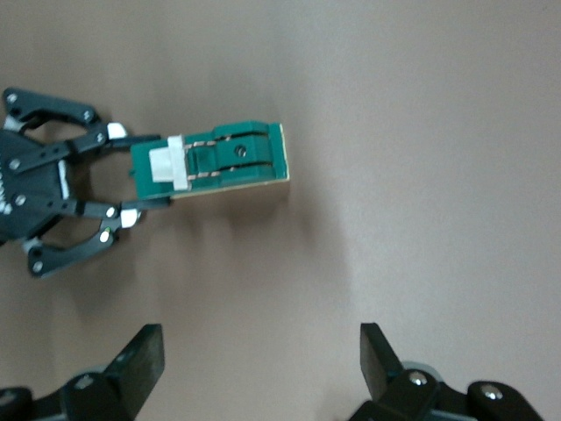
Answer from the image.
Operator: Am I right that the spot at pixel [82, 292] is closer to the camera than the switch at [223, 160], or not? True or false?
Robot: False
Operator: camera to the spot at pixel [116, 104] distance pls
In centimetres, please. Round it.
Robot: 29cm
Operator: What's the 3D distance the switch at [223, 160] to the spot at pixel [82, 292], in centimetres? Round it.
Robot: 18cm
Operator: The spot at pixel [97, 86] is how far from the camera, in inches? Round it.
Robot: 12in
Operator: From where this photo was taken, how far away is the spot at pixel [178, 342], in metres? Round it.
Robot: 0.30m
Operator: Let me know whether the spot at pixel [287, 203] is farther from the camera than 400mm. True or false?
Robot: False
